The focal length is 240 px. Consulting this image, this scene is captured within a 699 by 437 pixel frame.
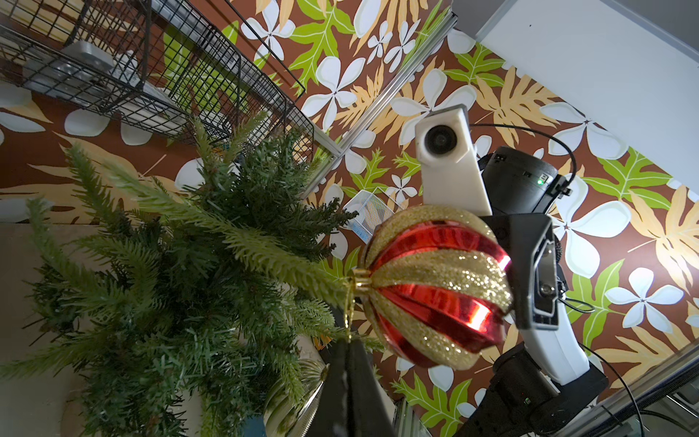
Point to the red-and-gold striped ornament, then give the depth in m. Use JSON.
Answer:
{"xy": [435, 284], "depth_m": 0.097}

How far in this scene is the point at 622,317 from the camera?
24.79 inches

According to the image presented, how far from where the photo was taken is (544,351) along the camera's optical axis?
0.305m

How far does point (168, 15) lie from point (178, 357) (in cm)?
37.7

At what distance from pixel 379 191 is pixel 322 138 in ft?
0.874

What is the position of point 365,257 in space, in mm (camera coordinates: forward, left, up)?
(124, -9, -20)

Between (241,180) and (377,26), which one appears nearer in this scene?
(241,180)

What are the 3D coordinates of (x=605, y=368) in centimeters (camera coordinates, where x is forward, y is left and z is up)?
(63.3, -67.0, -37.2)

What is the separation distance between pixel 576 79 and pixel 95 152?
3.699ft

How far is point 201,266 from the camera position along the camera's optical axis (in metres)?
0.184

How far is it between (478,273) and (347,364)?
6.0cm

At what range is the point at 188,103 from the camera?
0.412 m

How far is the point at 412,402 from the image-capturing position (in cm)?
79.6

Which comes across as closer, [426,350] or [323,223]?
[426,350]

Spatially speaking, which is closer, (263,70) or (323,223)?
(323,223)

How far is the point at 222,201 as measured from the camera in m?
0.191

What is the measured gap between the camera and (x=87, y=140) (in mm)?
373

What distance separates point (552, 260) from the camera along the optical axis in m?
0.147
